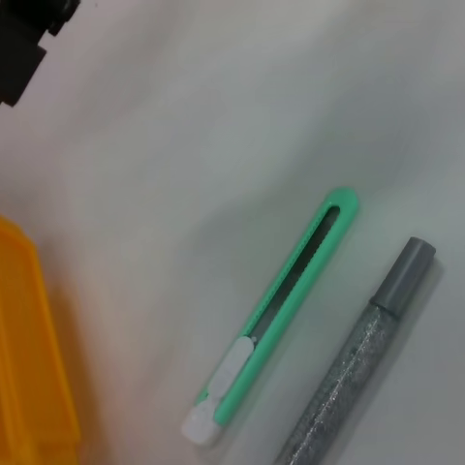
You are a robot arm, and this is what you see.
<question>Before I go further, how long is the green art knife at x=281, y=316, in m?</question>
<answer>0.129 m</answer>
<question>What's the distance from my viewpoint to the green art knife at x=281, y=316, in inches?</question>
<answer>10.1 in</answer>
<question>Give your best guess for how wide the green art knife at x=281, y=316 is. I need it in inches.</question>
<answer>0.6 in</answer>
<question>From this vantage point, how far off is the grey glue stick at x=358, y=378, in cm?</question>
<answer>23.2 cm</answer>
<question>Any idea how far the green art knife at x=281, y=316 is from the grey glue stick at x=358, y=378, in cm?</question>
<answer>4.3 cm</answer>
